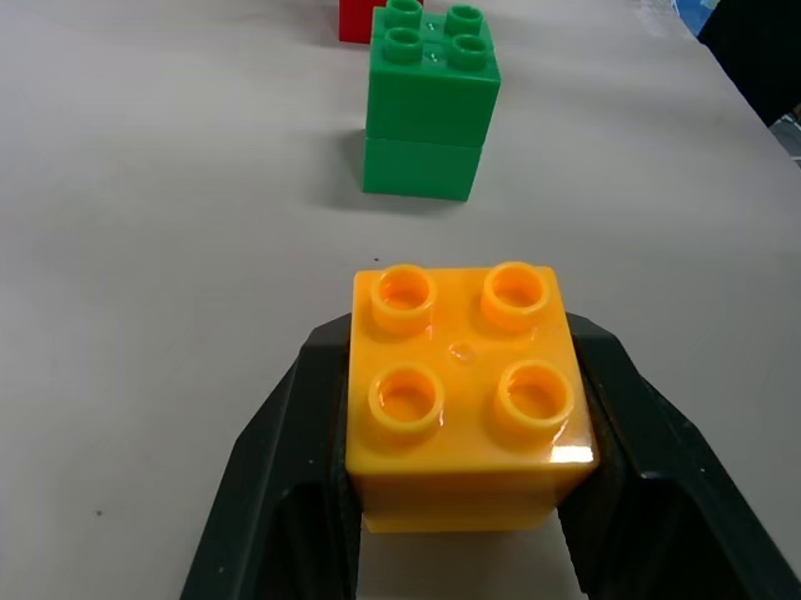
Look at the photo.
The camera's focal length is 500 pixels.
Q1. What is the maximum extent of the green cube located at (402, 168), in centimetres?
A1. Tip to tip, the green cube located at (402, 168) measures about 3.0 centimetres.

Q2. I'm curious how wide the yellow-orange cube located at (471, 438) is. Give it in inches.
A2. From the image, the width of the yellow-orange cube located at (471, 438) is estimated at 1.3 inches.

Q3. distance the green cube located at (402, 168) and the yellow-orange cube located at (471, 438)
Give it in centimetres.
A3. The yellow-orange cube located at (471, 438) lies at a distance from the green cube located at (402, 168) of about 8.7 centimetres.

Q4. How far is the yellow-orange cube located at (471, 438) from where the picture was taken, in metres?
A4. Measured from the camera, the yellow-orange cube located at (471, 438) is 0.064 metres away.

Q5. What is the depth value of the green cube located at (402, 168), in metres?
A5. Looking through the camera, the green cube located at (402, 168) is about 0.132 metres away.

